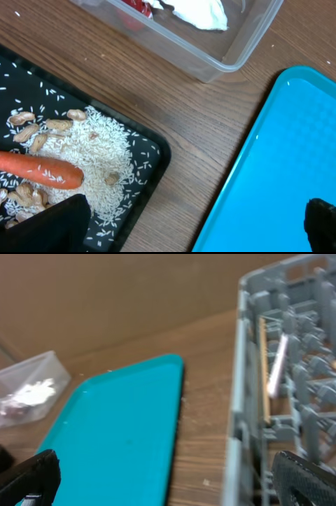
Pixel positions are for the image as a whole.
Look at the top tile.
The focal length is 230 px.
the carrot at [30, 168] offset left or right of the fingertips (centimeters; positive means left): 19
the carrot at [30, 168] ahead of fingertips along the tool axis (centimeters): 13
